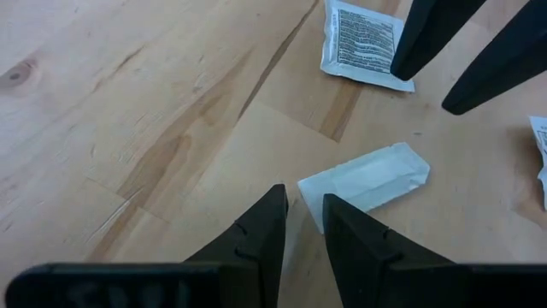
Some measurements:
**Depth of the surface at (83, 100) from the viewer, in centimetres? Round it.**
I'd say 11 centimetres.

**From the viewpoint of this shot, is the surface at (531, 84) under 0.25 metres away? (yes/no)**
Yes.

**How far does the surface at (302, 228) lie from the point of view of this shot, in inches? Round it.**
Somewhere near 4 inches.

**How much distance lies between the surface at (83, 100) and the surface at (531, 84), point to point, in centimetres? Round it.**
That's roughly 23 centimetres.

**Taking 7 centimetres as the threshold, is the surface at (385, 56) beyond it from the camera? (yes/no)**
Yes.

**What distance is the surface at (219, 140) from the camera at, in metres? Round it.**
Maybe 0.11 metres.

